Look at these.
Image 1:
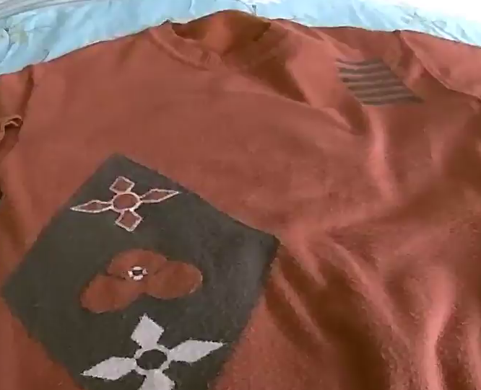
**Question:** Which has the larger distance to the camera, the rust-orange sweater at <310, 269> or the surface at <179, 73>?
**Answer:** The surface at <179, 73>

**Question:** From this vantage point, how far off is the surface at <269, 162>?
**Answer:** 14.1 in

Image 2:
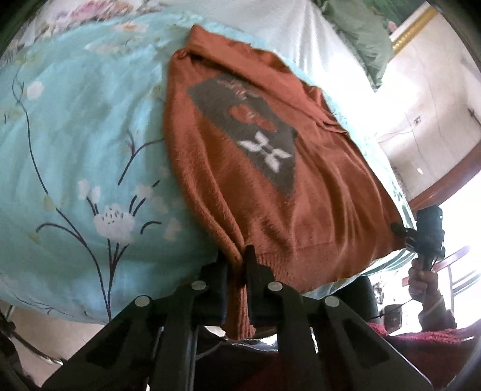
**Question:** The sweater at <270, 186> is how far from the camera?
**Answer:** 6.5 in

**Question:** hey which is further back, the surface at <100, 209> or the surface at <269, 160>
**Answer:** The surface at <269, 160>

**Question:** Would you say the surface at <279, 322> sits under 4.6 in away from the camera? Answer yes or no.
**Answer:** Yes

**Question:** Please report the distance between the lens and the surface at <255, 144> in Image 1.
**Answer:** 14.8 in

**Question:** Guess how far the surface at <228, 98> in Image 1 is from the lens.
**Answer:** 16.9 in

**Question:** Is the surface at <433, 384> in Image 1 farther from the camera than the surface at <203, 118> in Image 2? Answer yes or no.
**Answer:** Yes

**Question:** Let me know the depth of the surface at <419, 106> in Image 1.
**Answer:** 16.8 in

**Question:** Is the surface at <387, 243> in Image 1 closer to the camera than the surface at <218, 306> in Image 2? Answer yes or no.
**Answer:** No

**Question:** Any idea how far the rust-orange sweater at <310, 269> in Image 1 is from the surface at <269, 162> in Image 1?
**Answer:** 4.4 in

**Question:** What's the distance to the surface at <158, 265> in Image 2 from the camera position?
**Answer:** 4.1 in

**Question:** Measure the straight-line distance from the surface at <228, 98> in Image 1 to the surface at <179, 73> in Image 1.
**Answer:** 3.2 in

